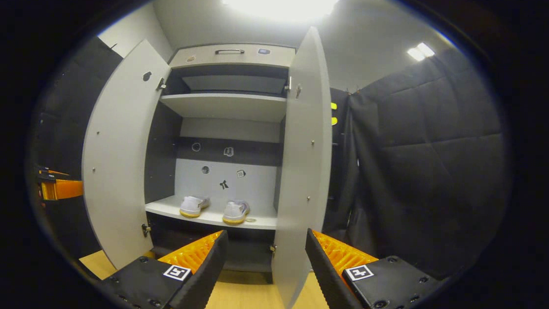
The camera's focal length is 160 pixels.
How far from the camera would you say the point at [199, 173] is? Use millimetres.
673 mm or so.
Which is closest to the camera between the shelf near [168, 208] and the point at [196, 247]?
Going with the point at [196, 247].
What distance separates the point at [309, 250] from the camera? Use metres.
Around 0.120 m.
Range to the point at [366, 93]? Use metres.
It's about 0.965 m away.
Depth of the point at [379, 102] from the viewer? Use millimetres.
Somewhere near 831 mm.
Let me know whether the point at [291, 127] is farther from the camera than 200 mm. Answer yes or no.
Yes
